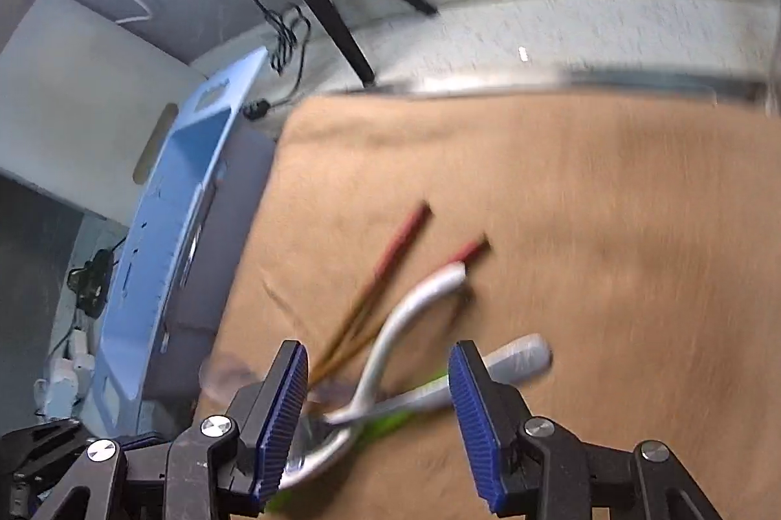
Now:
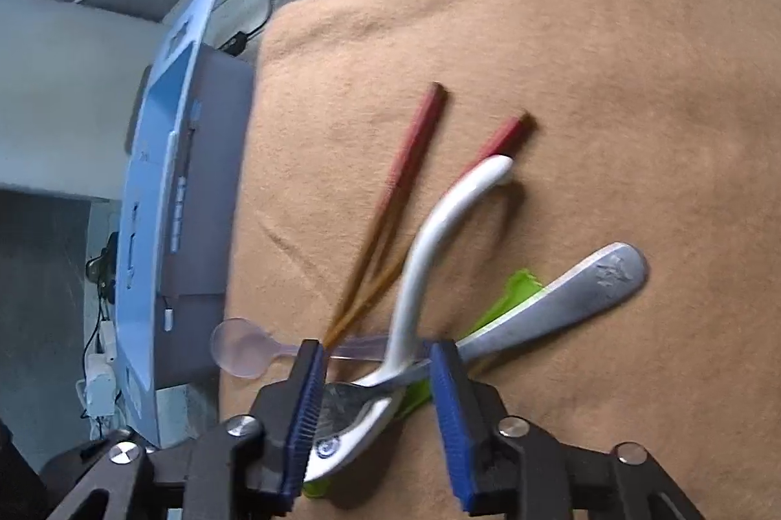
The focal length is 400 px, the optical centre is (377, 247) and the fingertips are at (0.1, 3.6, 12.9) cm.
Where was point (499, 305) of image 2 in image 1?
[441, 373]
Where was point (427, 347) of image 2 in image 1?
[385, 397]
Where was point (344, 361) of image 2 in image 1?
[316, 403]
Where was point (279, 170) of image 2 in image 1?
[285, 241]
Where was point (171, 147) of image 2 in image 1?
[197, 198]
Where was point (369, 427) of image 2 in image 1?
[331, 453]
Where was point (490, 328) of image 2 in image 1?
[433, 390]
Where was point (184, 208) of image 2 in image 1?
[196, 252]
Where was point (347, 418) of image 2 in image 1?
[313, 443]
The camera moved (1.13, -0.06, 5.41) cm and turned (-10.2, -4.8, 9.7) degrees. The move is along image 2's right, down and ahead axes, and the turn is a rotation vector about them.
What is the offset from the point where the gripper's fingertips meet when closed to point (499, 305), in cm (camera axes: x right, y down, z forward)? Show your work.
Same point in image 1: (441, 373)
Lens distortion: too large to triangulate
Depth ≈ 13.6 cm
Right of the camera ≈ 4.3 cm
Down from the camera ≈ 2.1 cm
From the fingertips = (right, down, depth) - fingertips = (4.3, 2.1, 13.6) - (0.1, 3.6, 12.9) = (4.2, -1.5, 0.7) cm
Is that point where the fingertips would close? maybe
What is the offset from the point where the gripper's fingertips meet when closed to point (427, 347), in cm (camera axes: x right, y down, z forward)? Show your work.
Same point in image 1: (385, 397)
Lens distortion: too large to triangulate
Depth ≈ 15.1 cm
Right of the camera = (x - centre x) · depth / focal length = (427 - 377) · 15.1 / 400 = 1.9 cm
Down from the camera = (y - centre y) · depth / focal length = (347 - 247) · 15.1 / 400 = 3.8 cm
From the fingertips = (right, down, depth) - fingertips = (1.9, 3.8, 15.1) - (0.1, 3.6, 12.9) = (1.8, 0.2, 2.2) cm
Is that point where the fingertips would close? no
